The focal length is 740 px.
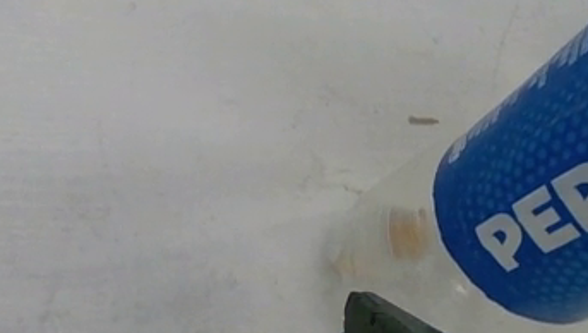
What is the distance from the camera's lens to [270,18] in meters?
0.290

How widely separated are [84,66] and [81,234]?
63 mm

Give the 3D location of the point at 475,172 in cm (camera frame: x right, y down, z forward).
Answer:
(4.0, 0.2, 17.8)

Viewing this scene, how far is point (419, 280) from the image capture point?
20.8cm

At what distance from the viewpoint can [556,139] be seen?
0.156 m

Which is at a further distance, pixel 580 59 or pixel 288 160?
pixel 288 160

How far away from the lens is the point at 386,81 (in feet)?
0.972

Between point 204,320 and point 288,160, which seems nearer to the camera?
point 204,320

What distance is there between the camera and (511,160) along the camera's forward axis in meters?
0.167

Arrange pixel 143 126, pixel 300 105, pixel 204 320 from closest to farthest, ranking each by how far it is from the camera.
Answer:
pixel 204 320, pixel 143 126, pixel 300 105

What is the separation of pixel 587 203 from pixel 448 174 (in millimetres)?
42

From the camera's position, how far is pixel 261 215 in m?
0.248

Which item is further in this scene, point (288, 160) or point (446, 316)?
point (288, 160)

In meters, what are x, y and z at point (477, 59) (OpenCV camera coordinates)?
(0.071, -0.042, 0.319)

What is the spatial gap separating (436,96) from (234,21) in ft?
0.272

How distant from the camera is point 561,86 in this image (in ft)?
0.524

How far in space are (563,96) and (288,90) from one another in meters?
0.132

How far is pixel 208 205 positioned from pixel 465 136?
8.7 centimetres

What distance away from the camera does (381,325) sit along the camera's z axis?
131 millimetres

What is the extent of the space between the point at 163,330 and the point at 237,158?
0.219 ft

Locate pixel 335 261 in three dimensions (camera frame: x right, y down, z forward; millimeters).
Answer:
(13, 32, 250)

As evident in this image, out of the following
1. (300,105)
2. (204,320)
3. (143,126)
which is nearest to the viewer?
(204,320)

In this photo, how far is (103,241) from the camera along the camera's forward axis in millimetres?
222
